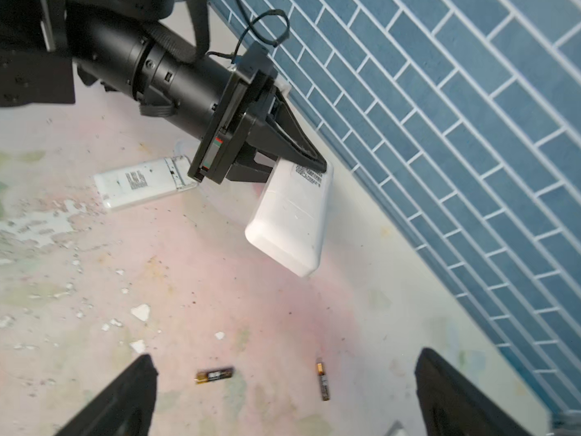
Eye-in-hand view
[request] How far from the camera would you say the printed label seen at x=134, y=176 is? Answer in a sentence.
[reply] From the lens, the printed label seen at x=134, y=176 is about 389 mm away.
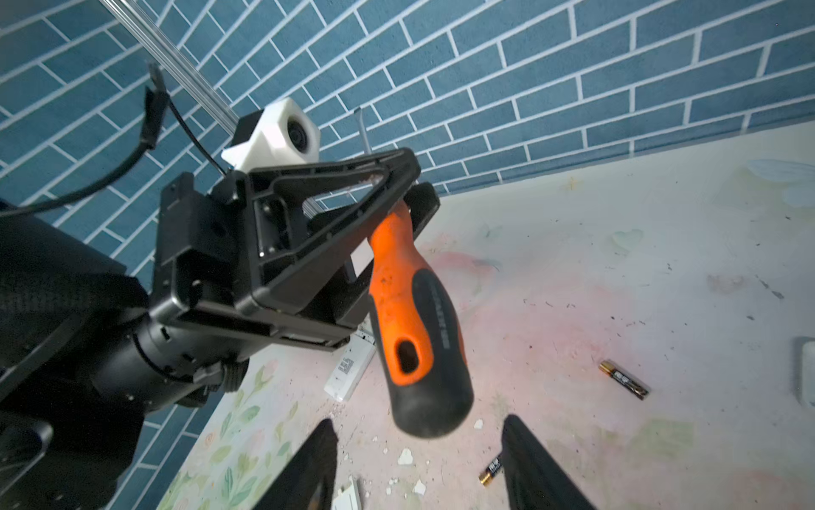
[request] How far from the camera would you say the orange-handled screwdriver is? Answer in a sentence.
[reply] From the lens, the orange-handled screwdriver is about 87 mm away.
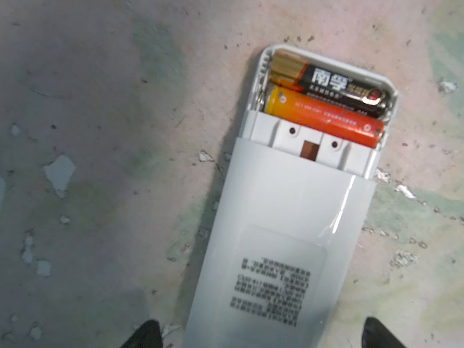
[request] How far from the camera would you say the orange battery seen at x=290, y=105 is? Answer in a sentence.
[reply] From the lens, the orange battery seen at x=290, y=105 is about 91 mm away.
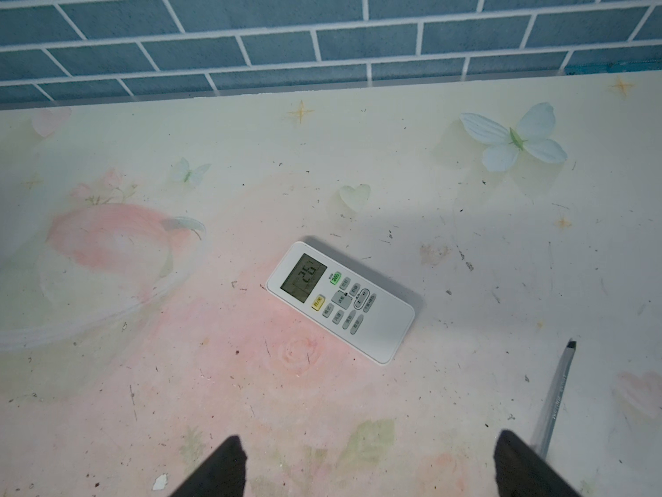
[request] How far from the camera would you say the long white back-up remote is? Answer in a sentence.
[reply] From the lens, the long white back-up remote is about 262 mm away.
